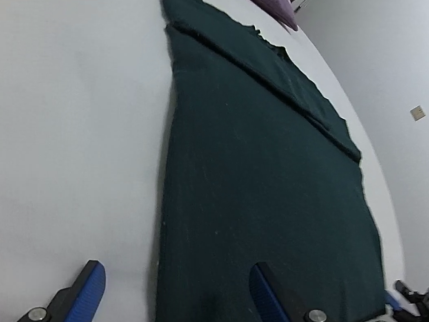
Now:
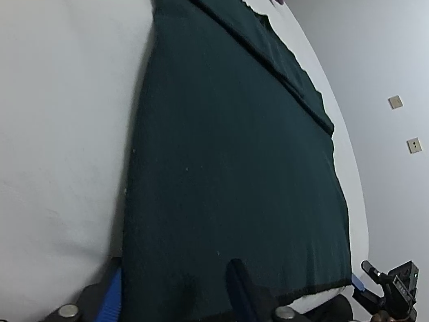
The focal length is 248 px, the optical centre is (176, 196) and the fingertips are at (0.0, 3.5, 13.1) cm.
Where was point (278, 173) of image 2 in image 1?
[308, 215]
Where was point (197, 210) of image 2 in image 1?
[228, 268]
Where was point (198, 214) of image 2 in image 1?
[228, 272]
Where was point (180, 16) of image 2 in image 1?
[199, 68]
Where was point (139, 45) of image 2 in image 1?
[161, 105]
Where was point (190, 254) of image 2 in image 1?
[221, 311]
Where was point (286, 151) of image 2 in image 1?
[315, 190]
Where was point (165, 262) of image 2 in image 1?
out of view
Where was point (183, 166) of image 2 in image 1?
[213, 229]
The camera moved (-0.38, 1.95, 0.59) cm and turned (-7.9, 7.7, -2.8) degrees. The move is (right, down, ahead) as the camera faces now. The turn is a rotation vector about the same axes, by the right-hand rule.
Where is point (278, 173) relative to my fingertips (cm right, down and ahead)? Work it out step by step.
Match in image 1: (308, 215)
Lens distortion: too large to triangulate
Depth by eye ≈ 24.0 cm
Right of the camera ≈ 10.6 cm
Down from the camera ≈ -2.4 cm
From the fingertips = (right, down, depth) − fingertips = (10.6, -2.4, 24.0) − (0.0, 3.5, 13.1) = (10.6, -5.9, 10.9) cm
If I closed now, would that point be between the fingertips? no
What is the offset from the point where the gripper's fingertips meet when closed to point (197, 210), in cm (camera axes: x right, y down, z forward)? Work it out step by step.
Match in image 1: (228, 268)
Lens distortion: too large to triangulate
Depth by eye ≈ 14.9 cm
Right of the camera = (x − centre x) × depth / focal length = (197 − 176) × 14.9 / 248 = 1.3 cm
Down from the camera = (y − centre y) × depth / focal length = (210 − 196) × 14.9 / 248 = 0.8 cm
From the fingertips = (right, down, depth) − fingertips = (1.3, 0.8, 14.9) − (0.0, 3.5, 13.1) = (1.3, -2.7, 1.8) cm
If I closed now, would that point be between the fingertips? no
